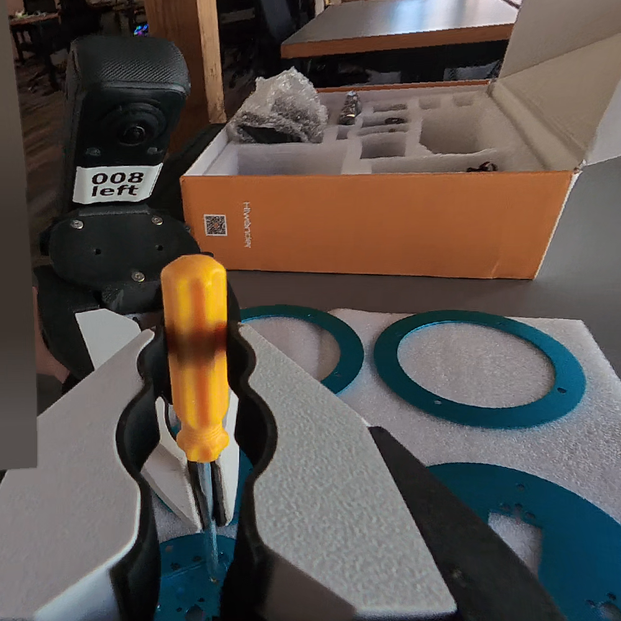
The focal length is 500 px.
### How far does the camera sit from the surface at (574,370)? No need to be exact.
0.34m.

### Which one is closer up, the surface at (194,42) or the surface at (610,63)?
The surface at (610,63).

### Can you estimate how far the surface at (495,364) is from the surface at (414,222)? No need to be exact.
0.13m.

### How far does the camera sit from the surface at (495,364)? No need to be exact.
0.35m.

### distance from camera to the surface at (331,74)? No need to be exact.
1.53m.

